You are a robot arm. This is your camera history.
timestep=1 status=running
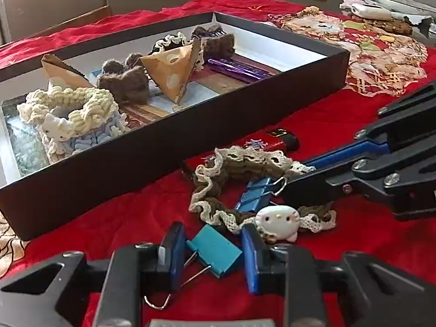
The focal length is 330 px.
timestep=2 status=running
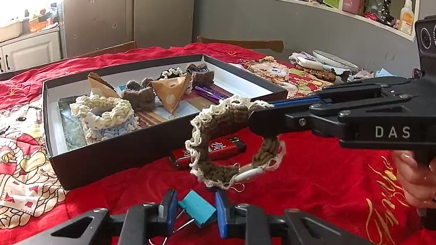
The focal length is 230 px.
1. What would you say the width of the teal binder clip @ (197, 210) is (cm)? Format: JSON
{"value_cm": 1.6}
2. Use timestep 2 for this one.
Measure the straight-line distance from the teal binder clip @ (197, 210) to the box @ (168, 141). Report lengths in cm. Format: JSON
{"value_cm": 9.3}
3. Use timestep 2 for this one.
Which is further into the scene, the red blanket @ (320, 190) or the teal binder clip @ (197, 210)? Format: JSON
{"value": "red blanket"}
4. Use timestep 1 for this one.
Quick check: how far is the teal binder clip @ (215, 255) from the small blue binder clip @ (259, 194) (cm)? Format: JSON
{"value_cm": 4.4}
